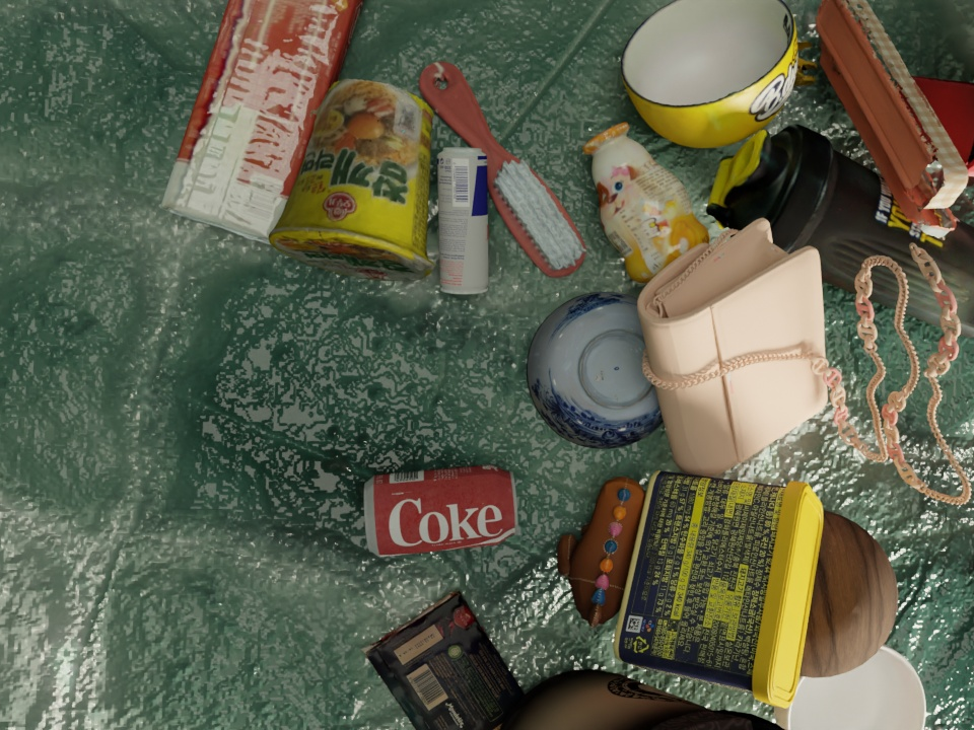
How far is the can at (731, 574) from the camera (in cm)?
60.8
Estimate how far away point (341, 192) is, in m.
0.54
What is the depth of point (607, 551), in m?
0.58
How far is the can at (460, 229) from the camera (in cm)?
61.9
